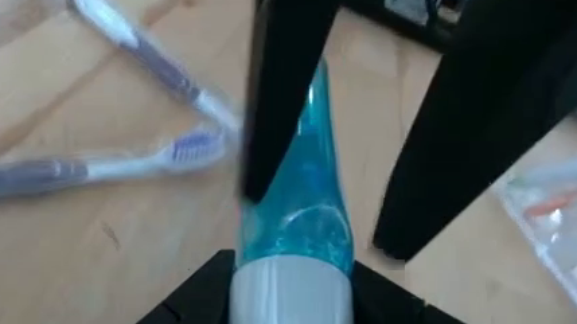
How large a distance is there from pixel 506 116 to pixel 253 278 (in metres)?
0.054

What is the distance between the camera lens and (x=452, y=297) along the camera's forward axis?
218mm

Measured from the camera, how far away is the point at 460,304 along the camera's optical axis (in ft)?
0.714

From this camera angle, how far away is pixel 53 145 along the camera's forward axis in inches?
7.02

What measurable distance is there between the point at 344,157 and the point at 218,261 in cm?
18.3

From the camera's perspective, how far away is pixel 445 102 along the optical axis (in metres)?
0.101

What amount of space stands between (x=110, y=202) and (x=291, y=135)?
0.118 m

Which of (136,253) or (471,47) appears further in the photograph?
(136,253)

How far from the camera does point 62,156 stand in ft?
0.578

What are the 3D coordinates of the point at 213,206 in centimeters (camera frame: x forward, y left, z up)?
(19.4, 3.4, -2.0)

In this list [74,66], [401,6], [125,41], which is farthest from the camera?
[401,6]

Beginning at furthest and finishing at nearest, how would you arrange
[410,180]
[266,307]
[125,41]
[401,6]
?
[401,6] > [125,41] > [410,180] > [266,307]

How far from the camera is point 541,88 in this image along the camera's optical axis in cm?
8.3

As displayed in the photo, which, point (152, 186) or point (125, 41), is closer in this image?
point (152, 186)

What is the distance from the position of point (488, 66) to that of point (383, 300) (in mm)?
52

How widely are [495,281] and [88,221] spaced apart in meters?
0.209

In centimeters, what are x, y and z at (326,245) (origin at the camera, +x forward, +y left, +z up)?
(8.0, -0.7, -1.5)

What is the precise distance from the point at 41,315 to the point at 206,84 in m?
0.170

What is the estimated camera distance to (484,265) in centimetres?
24.9

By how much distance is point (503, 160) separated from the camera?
0.284ft

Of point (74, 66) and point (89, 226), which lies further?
point (74, 66)

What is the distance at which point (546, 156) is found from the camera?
39.7 centimetres

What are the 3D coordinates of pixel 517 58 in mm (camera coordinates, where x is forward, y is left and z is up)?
(88, -42, 19)
